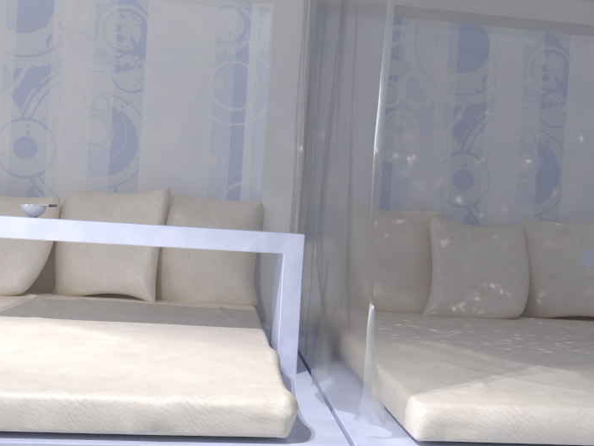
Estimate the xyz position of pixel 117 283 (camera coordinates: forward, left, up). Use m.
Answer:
(3.34, 0.79, -0.26)

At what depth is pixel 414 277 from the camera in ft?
11.8

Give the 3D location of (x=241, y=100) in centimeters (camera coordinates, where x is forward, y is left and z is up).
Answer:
(382, 28, 62)

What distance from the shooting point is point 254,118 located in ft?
12.5

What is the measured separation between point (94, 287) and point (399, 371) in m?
1.78

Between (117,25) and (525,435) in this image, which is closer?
(525,435)

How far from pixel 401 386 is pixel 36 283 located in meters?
2.24

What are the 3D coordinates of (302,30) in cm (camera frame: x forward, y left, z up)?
(346, -3, 88)

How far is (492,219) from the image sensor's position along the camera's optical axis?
395 centimetres

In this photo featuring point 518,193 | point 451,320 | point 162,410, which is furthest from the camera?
point 518,193

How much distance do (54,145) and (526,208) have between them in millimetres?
2425

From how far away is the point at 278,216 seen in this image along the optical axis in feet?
11.9

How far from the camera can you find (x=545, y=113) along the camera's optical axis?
3.97 m

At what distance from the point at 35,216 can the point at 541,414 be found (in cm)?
175

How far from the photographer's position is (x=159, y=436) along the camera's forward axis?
1646mm

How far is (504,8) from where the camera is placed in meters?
3.74

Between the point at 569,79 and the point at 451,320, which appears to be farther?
the point at 569,79

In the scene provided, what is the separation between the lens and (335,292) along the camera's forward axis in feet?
6.85

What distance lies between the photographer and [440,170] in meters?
3.92

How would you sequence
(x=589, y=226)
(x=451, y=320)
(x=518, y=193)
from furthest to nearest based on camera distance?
(x=518, y=193) → (x=589, y=226) → (x=451, y=320)

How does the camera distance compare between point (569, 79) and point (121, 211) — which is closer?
point (121, 211)

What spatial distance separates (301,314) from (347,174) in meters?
0.91

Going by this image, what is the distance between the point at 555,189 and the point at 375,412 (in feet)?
8.70
